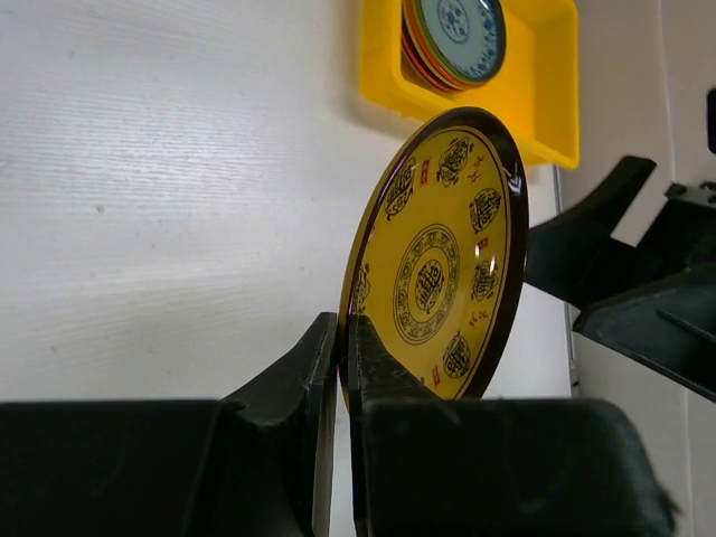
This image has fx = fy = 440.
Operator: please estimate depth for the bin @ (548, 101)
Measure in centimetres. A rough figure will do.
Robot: approx. 64 centimeters
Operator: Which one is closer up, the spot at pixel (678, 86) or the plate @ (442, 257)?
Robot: the plate @ (442, 257)
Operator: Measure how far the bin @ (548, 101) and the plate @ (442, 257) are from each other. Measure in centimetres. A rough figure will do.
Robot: approx. 56 centimeters
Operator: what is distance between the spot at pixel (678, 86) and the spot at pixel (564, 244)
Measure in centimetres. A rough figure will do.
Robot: approx. 54 centimeters
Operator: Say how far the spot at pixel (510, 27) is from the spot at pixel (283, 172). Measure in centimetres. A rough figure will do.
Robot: approx. 46 centimeters
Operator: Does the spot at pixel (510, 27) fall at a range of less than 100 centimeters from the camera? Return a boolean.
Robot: true
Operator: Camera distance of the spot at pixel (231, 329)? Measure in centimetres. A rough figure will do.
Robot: approx. 35 centimeters
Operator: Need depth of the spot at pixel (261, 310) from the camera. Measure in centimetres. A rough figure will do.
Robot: approx. 36 centimeters
